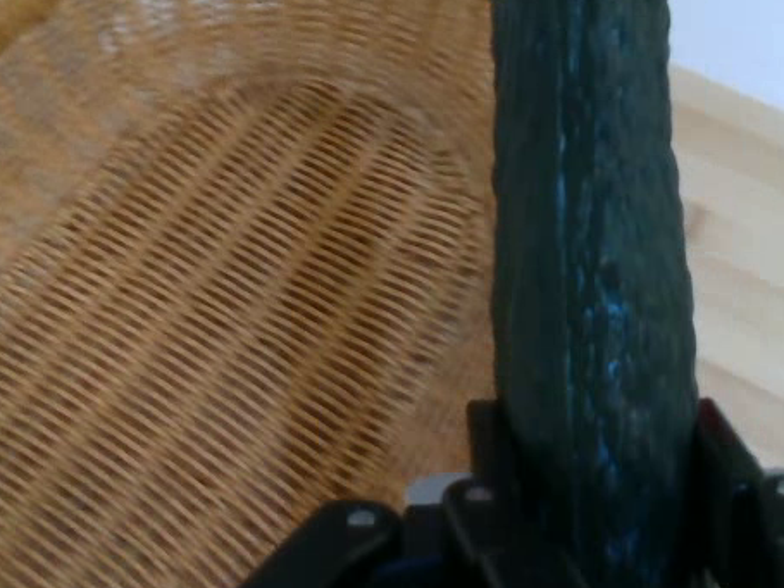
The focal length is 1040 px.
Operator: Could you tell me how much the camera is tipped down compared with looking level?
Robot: 58°
